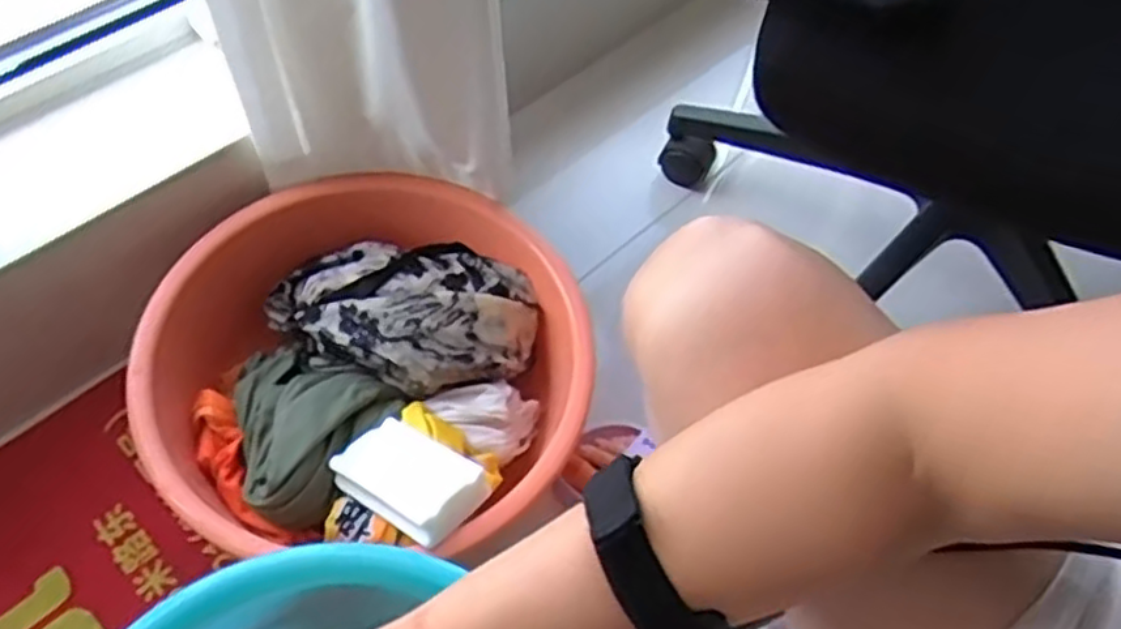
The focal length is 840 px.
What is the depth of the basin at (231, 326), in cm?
72.6
